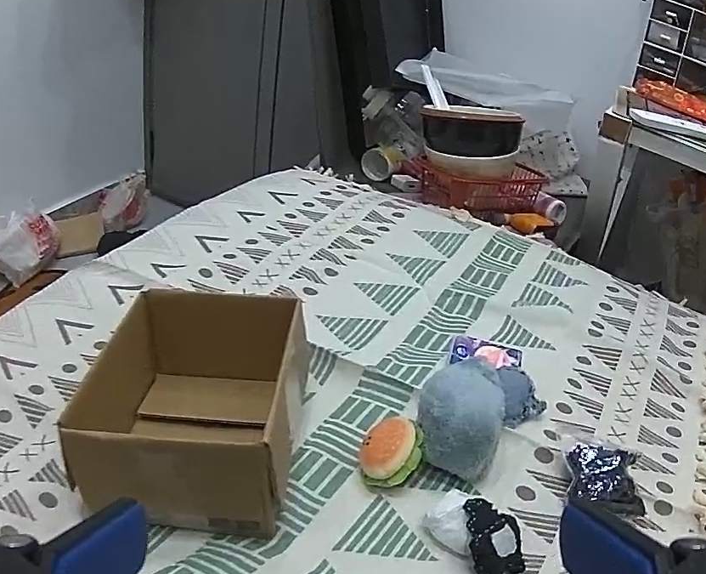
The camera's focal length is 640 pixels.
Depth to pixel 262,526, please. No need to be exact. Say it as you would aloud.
forty-three centimetres
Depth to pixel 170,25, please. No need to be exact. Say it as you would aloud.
one hundred sixty-nine centimetres
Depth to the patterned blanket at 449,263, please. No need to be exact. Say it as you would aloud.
eighty-two centimetres
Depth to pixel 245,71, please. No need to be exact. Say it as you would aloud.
one hundred sixty-three centimetres
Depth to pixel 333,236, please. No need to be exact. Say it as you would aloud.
eighty-five centimetres
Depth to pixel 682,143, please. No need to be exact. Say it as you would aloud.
seventy-four centimetres
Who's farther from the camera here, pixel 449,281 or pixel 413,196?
pixel 413,196
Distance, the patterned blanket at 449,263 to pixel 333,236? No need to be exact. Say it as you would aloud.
sixteen centimetres
